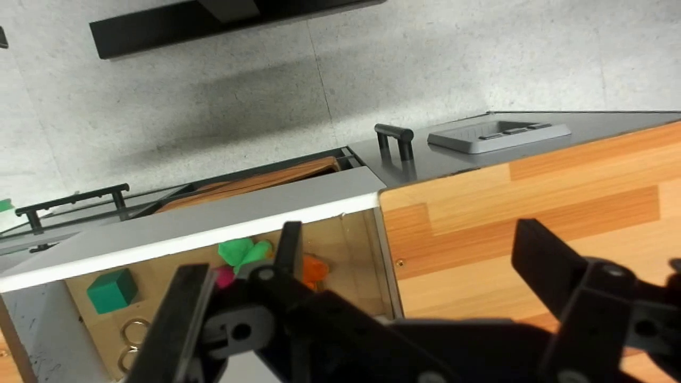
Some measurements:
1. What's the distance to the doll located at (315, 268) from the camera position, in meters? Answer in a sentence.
Along the camera's viewing axis, the doll located at (315, 268) is 0.410m out.
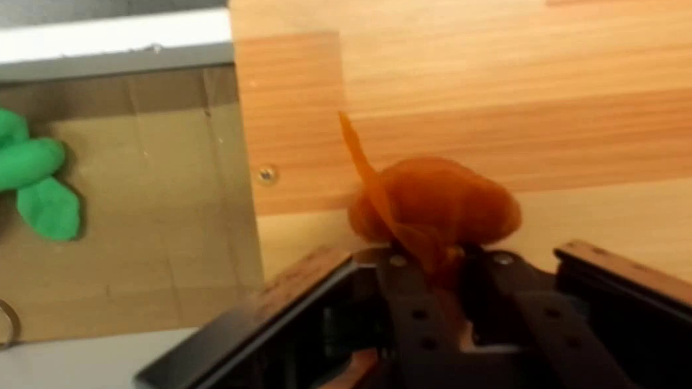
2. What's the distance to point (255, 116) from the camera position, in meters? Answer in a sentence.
Along the camera's viewing axis, point (255, 116) is 0.169m out.
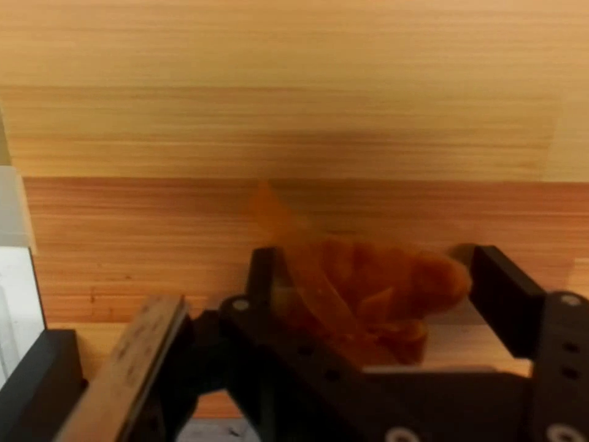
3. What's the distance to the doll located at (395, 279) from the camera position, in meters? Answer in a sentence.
Along the camera's viewing axis, the doll located at (395, 279) is 0.155m out.
